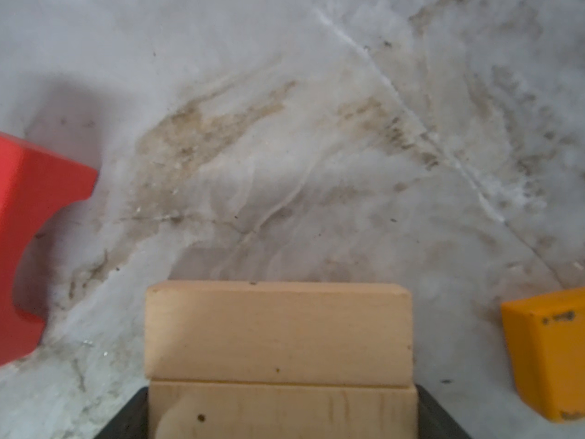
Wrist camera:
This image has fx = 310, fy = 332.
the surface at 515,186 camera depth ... 3.9 in.
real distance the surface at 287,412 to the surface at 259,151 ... 2.9 in.
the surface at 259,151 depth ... 4.0 in.
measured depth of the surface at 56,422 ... 3.9 in.
